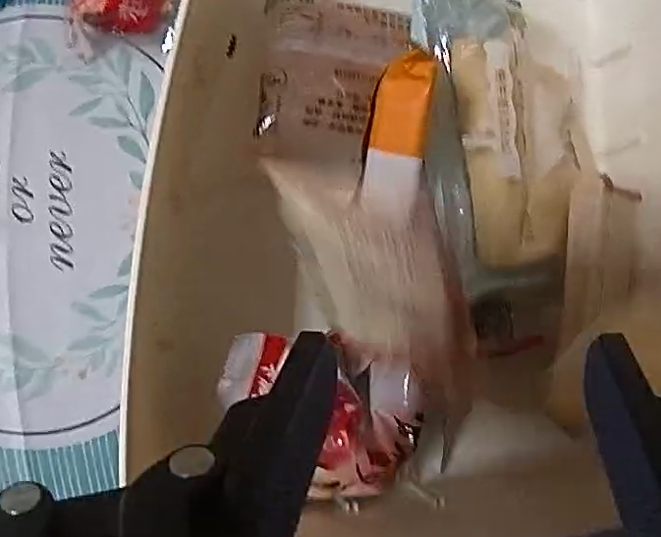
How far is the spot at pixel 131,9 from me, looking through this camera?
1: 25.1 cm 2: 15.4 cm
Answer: 1
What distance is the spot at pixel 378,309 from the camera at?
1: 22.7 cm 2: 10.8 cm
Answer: 1
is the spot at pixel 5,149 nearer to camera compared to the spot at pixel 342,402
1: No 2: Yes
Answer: 1
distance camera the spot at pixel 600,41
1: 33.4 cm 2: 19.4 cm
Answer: 1
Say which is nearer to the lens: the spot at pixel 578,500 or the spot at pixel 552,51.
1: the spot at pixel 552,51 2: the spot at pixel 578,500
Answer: 2
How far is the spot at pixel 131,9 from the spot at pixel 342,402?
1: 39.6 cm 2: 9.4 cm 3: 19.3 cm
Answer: 3
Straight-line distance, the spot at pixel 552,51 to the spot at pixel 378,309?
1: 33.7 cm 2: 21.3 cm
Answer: 2
